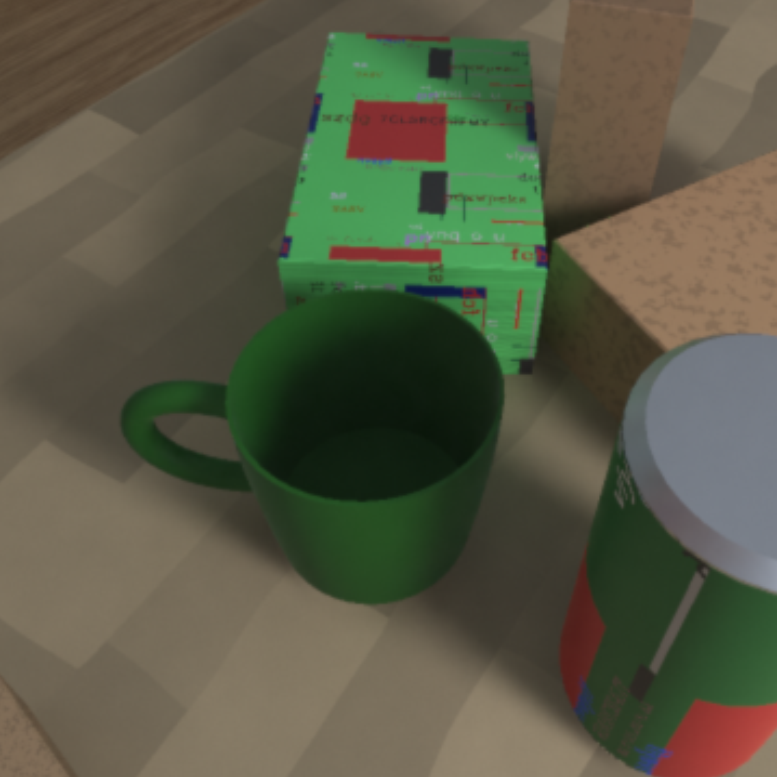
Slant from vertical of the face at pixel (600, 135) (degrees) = 0
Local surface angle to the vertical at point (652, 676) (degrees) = 0
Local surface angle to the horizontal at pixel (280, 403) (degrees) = 85
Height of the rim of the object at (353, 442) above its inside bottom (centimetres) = 6.4
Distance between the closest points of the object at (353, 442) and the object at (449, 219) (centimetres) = 2.5
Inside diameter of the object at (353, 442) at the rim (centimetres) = 7.6
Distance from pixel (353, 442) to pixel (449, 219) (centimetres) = 8.8
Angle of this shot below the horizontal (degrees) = 51
